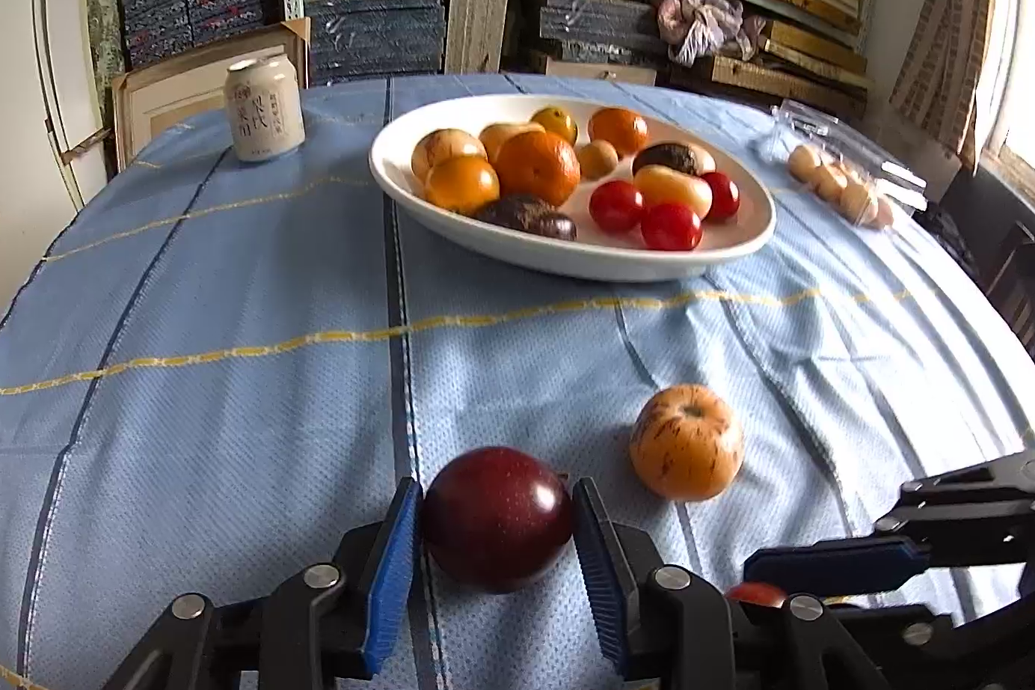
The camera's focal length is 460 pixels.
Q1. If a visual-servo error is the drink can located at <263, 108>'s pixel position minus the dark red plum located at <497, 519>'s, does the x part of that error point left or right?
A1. Left

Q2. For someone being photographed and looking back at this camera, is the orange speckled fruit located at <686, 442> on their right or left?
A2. Left

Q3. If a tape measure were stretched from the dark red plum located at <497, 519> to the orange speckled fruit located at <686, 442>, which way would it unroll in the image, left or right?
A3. Right

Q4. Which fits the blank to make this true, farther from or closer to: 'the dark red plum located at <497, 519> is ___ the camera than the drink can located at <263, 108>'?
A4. Closer to

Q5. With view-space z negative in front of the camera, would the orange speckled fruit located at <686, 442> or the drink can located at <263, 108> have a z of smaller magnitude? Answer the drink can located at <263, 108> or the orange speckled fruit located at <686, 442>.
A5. The orange speckled fruit

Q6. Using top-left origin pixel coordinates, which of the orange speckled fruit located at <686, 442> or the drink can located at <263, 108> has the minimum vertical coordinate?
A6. The drink can

